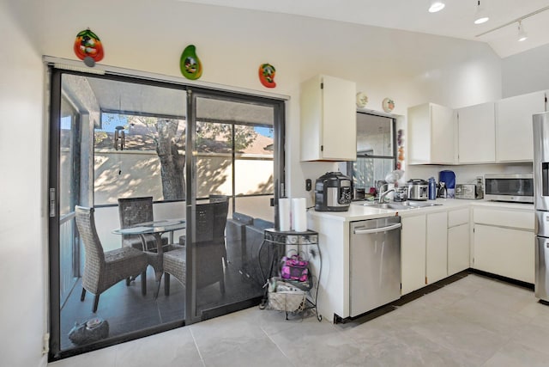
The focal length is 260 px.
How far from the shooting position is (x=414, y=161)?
3635 mm

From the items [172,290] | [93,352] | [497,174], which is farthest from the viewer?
[497,174]

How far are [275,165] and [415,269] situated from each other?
1.79m

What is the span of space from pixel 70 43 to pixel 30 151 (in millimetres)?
785

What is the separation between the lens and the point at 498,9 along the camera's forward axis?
3104 millimetres

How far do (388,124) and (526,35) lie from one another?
6.61 feet

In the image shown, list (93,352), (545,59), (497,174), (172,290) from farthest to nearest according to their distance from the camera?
(545,59), (497,174), (172,290), (93,352)

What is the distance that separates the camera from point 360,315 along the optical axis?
231cm

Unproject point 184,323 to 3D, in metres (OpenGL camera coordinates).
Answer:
(-0.77, -1.20, -2.21)

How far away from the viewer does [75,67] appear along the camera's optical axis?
5.83ft

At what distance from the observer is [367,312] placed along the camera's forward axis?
239cm

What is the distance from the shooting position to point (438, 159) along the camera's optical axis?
11.7 feet

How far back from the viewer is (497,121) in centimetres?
334

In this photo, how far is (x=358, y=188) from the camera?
331 centimetres

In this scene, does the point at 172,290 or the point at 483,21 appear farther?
the point at 483,21

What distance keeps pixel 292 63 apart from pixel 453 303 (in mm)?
2909

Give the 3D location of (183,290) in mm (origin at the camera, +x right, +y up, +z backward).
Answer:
(-802, -933, -2254)

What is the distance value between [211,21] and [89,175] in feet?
5.29

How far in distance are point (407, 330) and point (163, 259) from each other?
2128mm

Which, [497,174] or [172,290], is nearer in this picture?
[172,290]

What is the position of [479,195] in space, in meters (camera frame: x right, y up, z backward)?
(2.94, -0.17, -3.67)

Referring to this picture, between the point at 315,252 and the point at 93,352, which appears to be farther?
the point at 315,252

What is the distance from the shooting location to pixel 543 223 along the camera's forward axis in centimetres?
252
